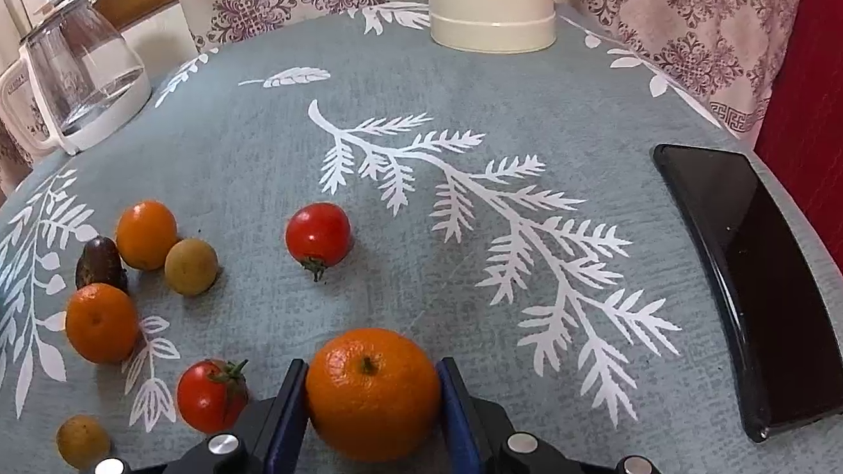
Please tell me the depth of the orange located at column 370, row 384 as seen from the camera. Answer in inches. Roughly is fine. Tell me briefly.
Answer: Measured from the camera, the orange located at column 370, row 384 is 4 in away.
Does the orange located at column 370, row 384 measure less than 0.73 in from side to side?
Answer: Nope
